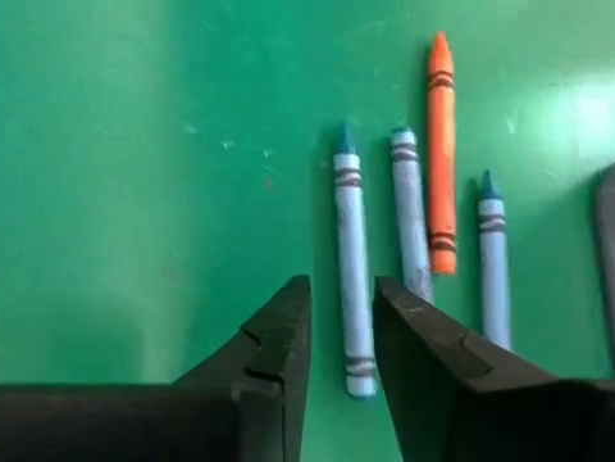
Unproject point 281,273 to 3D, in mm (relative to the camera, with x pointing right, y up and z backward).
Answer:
(-9, -14, -137)

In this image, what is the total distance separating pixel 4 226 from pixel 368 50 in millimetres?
136

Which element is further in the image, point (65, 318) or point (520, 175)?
point (520, 175)

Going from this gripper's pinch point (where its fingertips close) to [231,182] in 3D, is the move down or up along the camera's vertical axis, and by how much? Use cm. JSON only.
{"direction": "up", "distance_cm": 3.3}

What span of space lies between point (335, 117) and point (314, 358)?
3.30 inches

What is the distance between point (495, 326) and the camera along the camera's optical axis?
0.470ft

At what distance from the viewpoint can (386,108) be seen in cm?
15.6

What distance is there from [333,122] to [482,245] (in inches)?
2.74

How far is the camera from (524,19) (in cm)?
17.7

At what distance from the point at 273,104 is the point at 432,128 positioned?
5.8 centimetres

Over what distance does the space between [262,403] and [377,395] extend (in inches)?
4.19

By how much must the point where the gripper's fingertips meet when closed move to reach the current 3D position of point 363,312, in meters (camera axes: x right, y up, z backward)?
(0.006, -0.009, -0.024)

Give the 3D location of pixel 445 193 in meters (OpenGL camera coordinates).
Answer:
(0.048, 0.013, -0.146)

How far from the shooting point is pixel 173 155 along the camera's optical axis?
13.6 centimetres

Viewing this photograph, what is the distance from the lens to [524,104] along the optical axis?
0.556 feet

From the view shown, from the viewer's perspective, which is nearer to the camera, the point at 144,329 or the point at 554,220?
the point at 144,329

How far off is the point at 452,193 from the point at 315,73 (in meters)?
0.066

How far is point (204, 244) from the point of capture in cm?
13.3

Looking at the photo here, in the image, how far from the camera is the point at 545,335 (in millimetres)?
154

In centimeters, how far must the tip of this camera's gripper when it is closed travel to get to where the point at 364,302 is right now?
2.7

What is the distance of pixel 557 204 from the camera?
16.5 cm

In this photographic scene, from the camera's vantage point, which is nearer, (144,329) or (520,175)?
(144,329)

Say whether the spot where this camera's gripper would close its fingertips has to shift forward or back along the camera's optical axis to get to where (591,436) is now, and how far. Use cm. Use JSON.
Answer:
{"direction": "back", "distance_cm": 7.1}

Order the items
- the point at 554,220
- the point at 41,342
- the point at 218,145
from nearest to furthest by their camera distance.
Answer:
the point at 41,342 < the point at 218,145 < the point at 554,220

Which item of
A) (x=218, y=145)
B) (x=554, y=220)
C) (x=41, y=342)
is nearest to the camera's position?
(x=41, y=342)

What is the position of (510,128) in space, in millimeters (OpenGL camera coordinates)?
(81, 41, -166)

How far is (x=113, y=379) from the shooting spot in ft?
0.399
